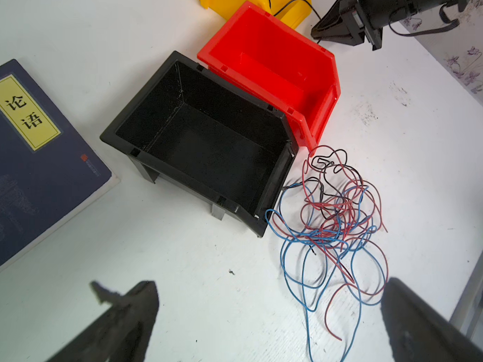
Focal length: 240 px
- left/right shift for the dark blue book: 25.7 centimetres to the left
- the black plastic bin located at <196, 133> lateral side: left
- the red plastic bin located at <257, 53> sideways correction: 2.0 centimetres to the left
